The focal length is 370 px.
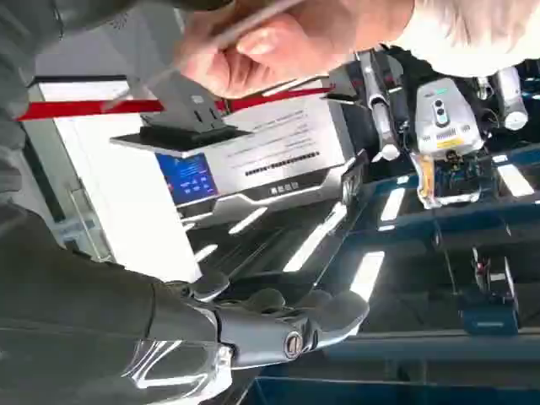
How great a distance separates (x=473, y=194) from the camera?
1820 millimetres

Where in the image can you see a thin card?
(240, 30)

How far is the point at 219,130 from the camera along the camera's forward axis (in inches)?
54.61

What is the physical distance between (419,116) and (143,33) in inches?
51.36

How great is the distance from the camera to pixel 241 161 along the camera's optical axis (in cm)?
707.9

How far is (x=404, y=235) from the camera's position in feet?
13.897

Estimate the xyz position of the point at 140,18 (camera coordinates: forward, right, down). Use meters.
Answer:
(1.226, -0.437, -0.619)

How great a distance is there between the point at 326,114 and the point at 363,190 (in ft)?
6.872

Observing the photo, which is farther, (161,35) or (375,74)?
(375,74)

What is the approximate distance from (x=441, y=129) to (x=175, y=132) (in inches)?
49.35

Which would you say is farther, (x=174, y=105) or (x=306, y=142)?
(x=306, y=142)

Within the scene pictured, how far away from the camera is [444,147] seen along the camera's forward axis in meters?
1.793

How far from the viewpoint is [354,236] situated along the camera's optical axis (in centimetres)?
439.2

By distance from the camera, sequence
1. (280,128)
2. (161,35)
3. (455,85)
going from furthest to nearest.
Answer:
(280,128), (455,85), (161,35)

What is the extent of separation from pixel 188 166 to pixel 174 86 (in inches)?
228.91

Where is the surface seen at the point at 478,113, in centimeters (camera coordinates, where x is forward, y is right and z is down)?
(174.1, 99.8, -42.6)

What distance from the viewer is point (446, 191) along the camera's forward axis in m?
1.887

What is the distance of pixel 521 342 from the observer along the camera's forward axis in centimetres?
196.3
